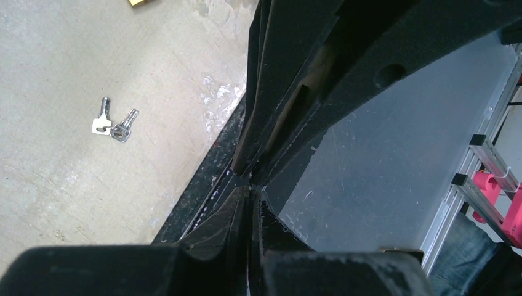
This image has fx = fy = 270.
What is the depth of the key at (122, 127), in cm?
30.8
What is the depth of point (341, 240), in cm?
49.0
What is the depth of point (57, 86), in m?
0.273
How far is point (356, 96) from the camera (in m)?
0.087
